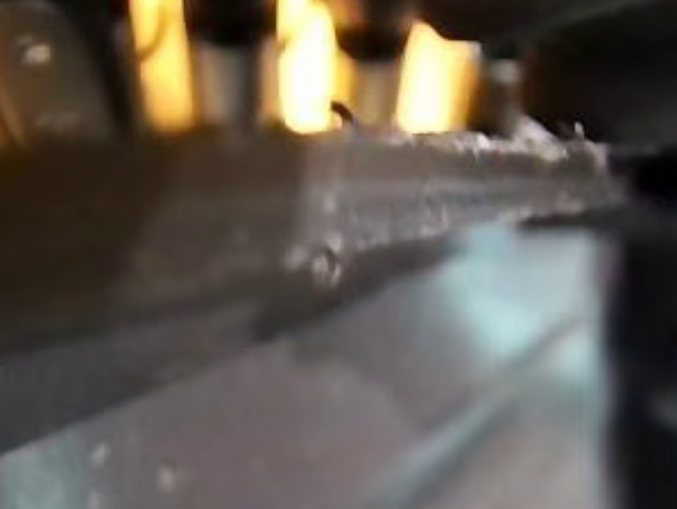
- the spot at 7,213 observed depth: 7.0 cm.
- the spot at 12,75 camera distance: 8.0 cm.
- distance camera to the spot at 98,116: 8.6 cm.
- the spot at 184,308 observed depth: 8.3 cm.
